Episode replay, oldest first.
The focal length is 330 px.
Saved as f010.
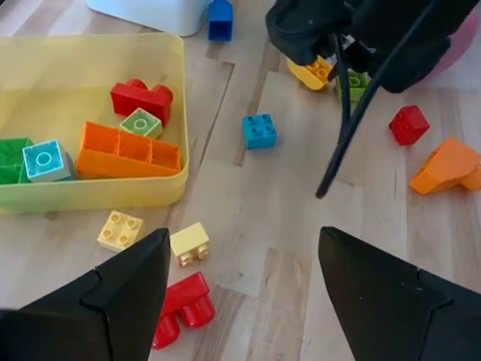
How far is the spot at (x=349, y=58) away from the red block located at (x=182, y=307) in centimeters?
Roughly 26.1 cm.
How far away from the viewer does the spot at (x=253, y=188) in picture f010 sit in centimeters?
34.5 cm.
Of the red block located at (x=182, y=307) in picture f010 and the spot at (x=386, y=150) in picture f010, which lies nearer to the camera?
The nearer one is the red block located at (x=182, y=307) in picture f010.
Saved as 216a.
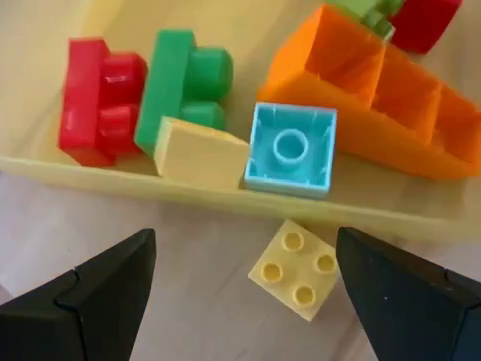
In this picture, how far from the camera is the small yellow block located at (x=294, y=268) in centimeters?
I'd say 14.0 cm.
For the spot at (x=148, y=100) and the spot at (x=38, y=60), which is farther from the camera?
My answer is the spot at (x=38, y=60).
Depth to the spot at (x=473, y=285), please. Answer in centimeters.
6.9 cm, roughly.
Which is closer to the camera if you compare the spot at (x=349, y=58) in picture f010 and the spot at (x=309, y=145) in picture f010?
I'd say the spot at (x=349, y=58) in picture f010.
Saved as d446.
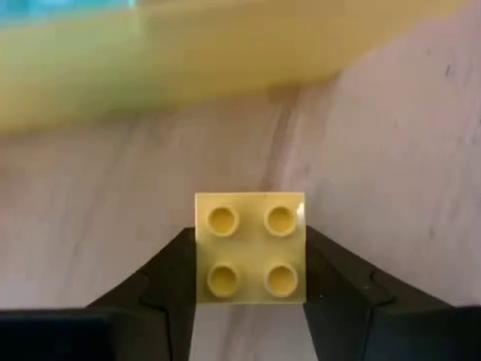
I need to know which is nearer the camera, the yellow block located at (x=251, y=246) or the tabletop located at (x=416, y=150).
Should be the yellow block.
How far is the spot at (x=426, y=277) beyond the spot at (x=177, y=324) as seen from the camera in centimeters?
Estimated 4.9 cm.
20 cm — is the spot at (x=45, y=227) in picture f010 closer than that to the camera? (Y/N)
N
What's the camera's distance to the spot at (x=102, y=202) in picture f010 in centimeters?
It's about 30.3 cm away.
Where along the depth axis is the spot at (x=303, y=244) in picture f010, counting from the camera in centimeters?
The spot at (x=303, y=244) in picture f010 sits about 32.0 cm away.
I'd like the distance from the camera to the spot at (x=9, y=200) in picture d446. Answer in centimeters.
Close to 10.5 cm.
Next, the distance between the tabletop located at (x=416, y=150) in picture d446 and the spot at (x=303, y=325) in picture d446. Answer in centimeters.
Estimated: 7.2 cm.
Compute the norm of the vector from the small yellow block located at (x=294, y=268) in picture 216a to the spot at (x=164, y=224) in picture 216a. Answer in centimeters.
Approximately 7.2 cm.
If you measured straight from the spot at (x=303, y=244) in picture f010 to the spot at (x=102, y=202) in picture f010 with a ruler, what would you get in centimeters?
Just about 19.9 cm.
